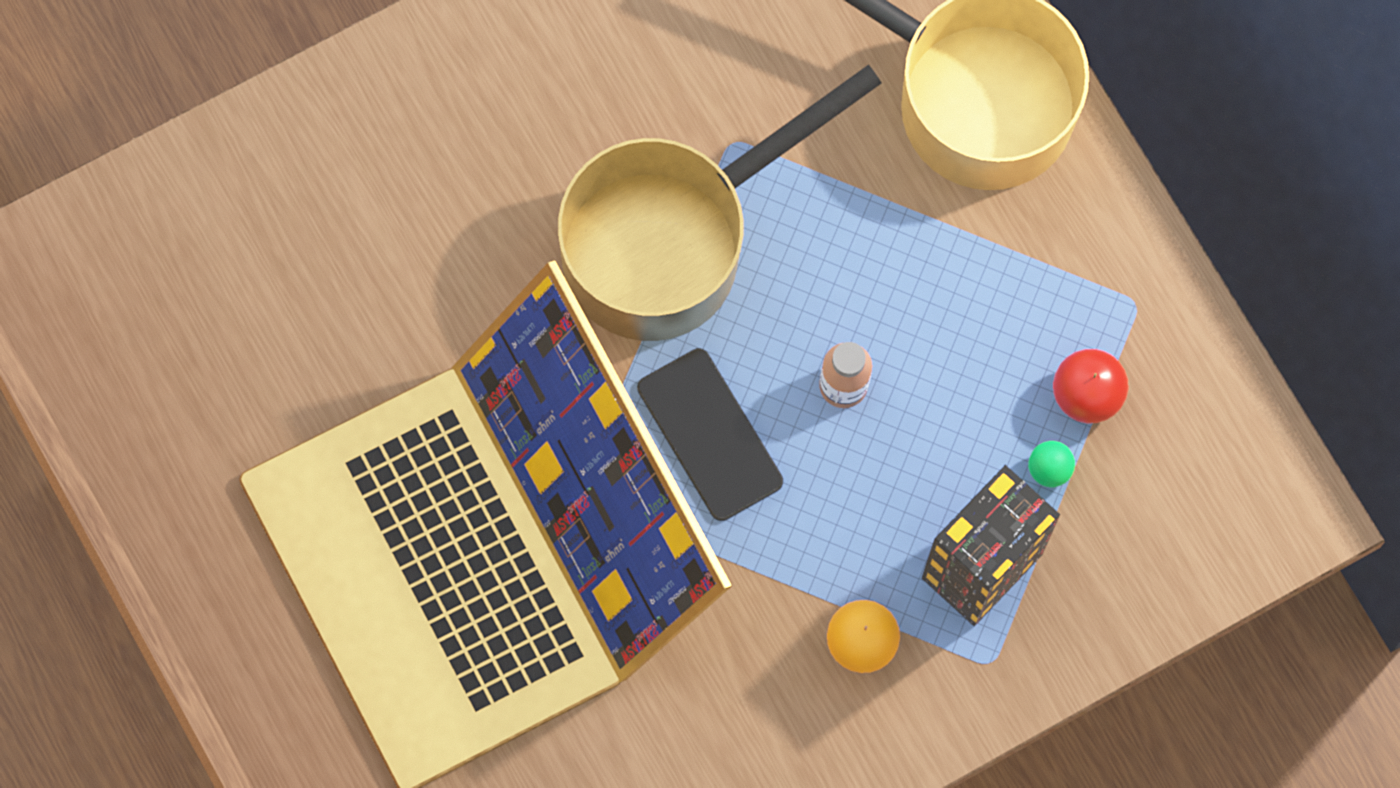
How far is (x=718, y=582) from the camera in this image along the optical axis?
3.751 meters

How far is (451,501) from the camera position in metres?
3.942

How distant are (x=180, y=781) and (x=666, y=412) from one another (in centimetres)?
110.0

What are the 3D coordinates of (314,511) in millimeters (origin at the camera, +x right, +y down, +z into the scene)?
(-354, 108, 3938)

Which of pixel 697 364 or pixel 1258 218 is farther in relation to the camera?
pixel 1258 218

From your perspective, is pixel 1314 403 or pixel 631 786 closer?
pixel 631 786

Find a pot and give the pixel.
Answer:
[988,87]

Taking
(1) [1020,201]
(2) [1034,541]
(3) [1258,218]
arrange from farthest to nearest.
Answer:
(3) [1258,218]
(1) [1020,201]
(2) [1034,541]

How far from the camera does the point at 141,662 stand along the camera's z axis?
4861 mm

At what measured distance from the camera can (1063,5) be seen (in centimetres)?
480.8

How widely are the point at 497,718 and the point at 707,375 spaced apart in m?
0.376

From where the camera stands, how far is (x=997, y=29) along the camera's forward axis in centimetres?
408.3

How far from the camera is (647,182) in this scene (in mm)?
4034

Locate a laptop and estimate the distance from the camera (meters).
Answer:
[488,541], 3.933 meters

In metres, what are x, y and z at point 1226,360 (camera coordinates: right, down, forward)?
(0.491, -0.031, 4.007)

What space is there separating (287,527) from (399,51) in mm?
476

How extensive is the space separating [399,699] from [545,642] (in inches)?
5.60

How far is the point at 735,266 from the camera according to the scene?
3940 millimetres

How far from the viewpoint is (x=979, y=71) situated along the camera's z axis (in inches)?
160.30
